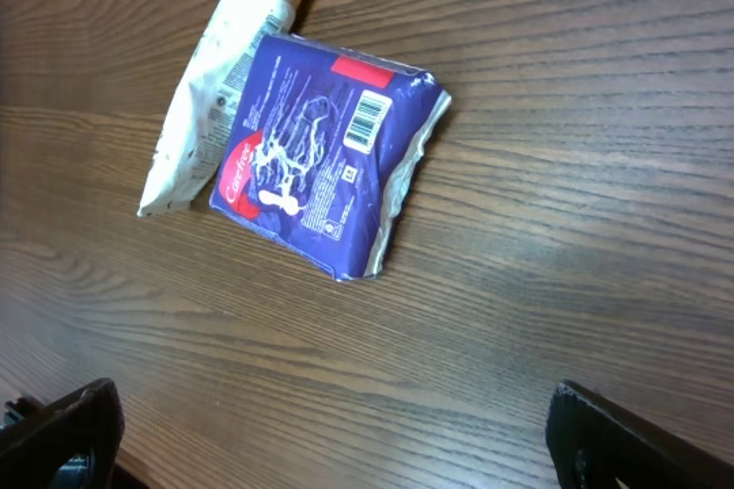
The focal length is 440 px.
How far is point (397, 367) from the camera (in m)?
0.305
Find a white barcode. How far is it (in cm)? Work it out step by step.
Pixel: (373, 106)
Opposite edges: (355, 148), (378, 94)
Size in pixels = sqrt((378 - 355)^2 + (148 - 94)^2) = 59 px
Physical size: about 3.2 cm
Distance from the camera = focal length * physical size / size in pixels = 440 * 3.2 / 59 = 23.9 cm
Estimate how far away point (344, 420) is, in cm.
32.7
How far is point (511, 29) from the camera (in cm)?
26.2
